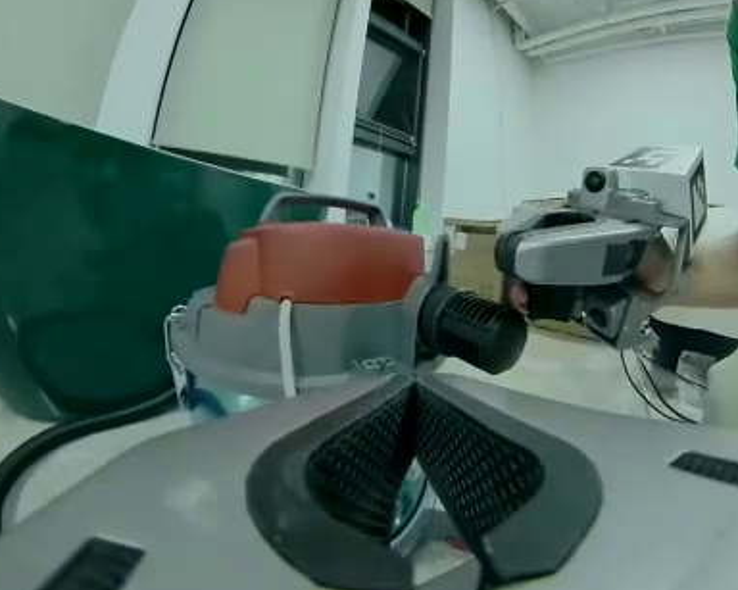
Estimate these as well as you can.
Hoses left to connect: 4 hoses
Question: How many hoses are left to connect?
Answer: 4 hoses

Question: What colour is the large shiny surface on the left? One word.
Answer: Green

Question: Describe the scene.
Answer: A wrist or gripper camera looks over its dark textured jaws at a vacuum-like machine with a red and grey top and a carry handle. A person's arm holds another grey gripper device on the right. Behind them are a shiny green surface, white walls and a window.

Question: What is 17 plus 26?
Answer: 43

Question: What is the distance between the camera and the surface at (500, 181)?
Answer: 2.14 metres

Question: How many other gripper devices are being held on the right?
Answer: One

